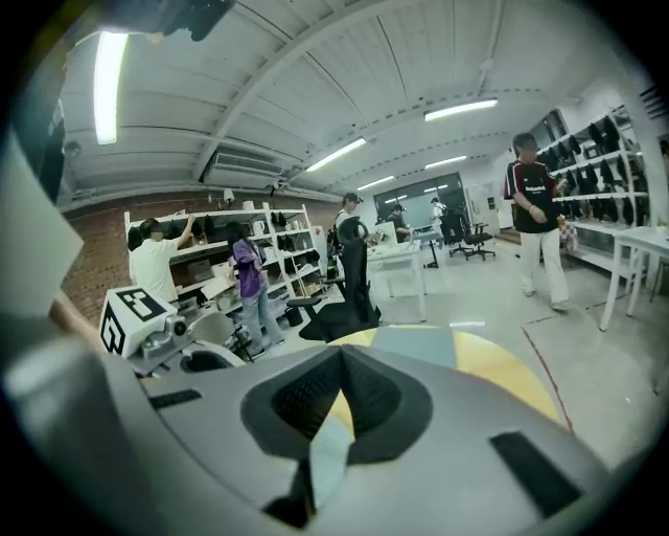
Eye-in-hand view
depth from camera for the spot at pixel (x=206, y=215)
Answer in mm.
1672

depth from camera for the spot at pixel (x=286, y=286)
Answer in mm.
2754

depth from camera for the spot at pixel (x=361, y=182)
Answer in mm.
4900

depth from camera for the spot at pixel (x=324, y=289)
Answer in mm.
3526

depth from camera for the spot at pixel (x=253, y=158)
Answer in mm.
2228

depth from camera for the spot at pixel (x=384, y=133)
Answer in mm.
2601

